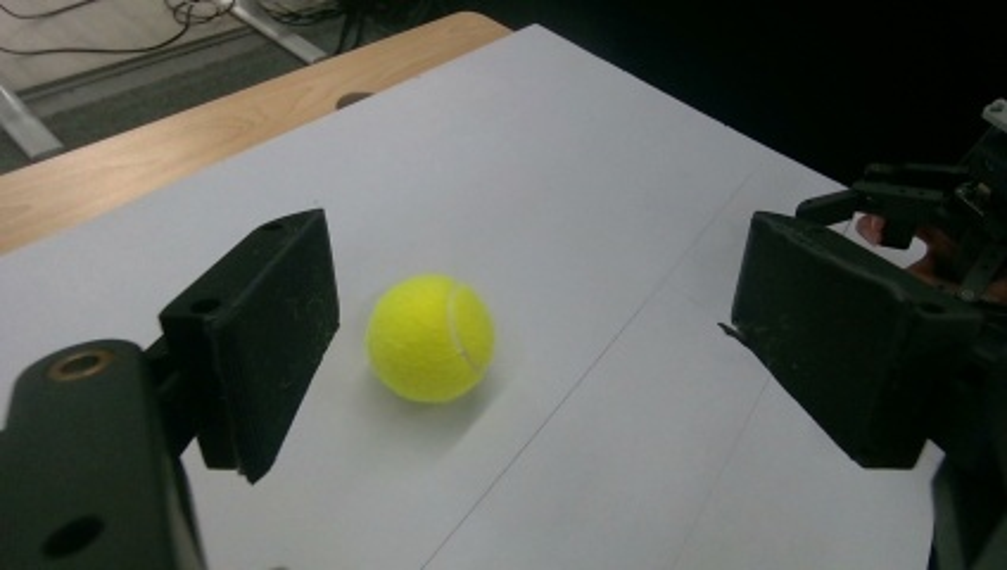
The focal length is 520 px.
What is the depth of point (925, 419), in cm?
7.1
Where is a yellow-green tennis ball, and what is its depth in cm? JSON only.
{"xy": [431, 321], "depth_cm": 24.5}
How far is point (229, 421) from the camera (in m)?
0.07
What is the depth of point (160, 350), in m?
0.07
